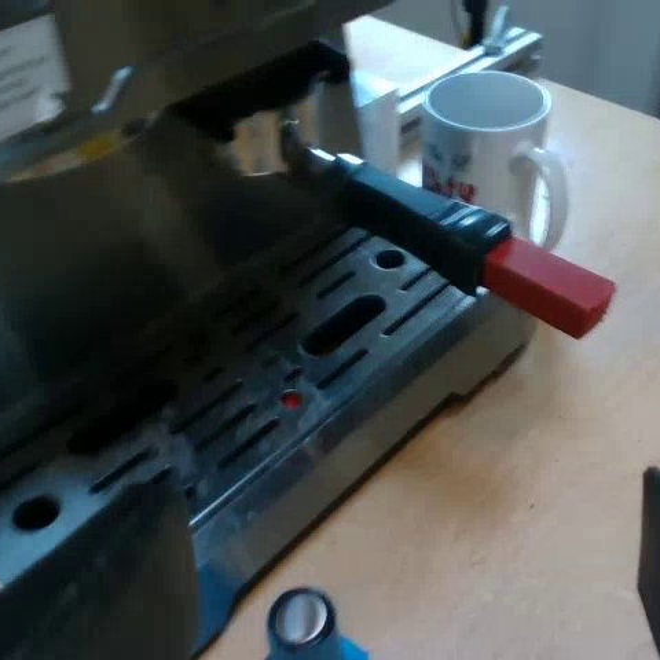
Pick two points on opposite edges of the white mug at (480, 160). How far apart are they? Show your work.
Physical span ≈ 9.0 cm
Edges: (422, 160), (560, 160)
Span in pixels = 560 − 422 = 138 px
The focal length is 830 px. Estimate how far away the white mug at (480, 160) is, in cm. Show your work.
Distance from the camera = focal length × physical span / span in pixels = 830 × 9.0 / 138 = 54.1 cm
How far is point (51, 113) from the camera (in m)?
0.217
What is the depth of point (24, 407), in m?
0.386
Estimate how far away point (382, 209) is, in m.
0.334
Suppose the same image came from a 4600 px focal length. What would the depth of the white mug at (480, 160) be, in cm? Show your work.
Distance from the camera = focal length × physical span / span in pixels = 4600 × 9.0 / 138 = 300.0 cm
